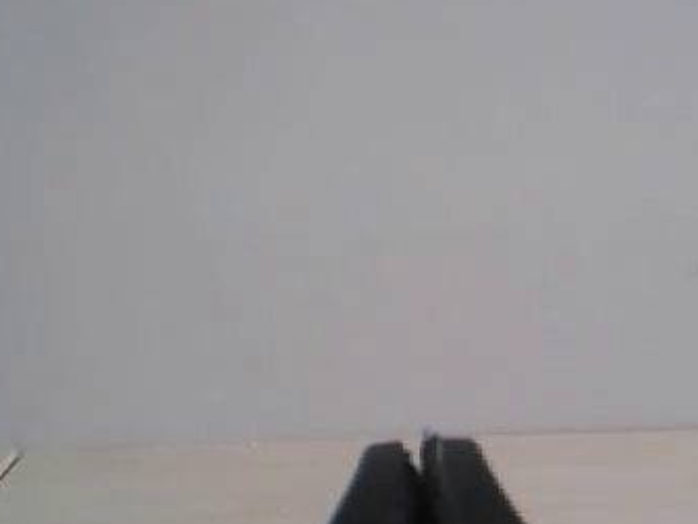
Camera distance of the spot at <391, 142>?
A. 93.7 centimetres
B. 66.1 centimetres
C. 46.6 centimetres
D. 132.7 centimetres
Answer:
B
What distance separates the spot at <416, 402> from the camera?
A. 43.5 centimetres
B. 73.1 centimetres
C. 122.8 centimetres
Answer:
B
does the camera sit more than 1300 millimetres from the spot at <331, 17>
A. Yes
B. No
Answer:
B
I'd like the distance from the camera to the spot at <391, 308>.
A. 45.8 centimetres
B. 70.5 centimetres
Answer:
B
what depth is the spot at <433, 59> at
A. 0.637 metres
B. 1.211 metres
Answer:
A
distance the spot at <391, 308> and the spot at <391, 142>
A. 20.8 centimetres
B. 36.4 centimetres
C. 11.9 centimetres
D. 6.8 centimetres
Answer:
C
